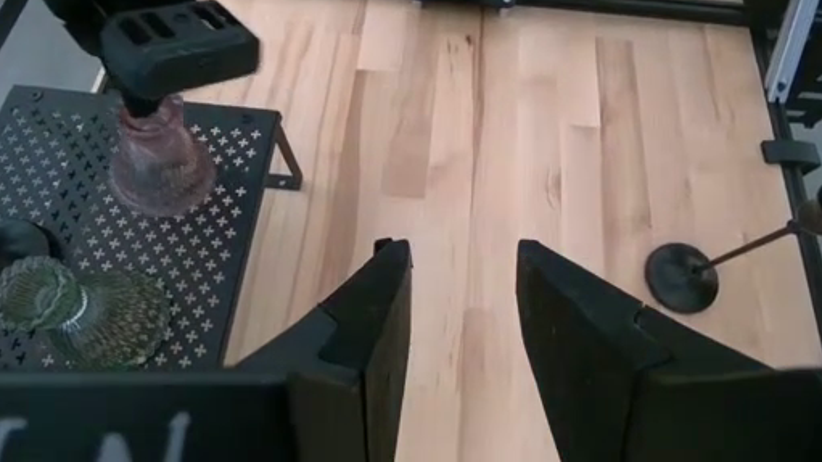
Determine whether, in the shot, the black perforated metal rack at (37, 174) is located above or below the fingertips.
above
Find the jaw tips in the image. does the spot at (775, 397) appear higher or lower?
lower
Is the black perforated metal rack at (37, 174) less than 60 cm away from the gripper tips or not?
yes
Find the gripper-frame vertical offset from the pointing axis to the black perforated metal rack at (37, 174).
7.4 cm down
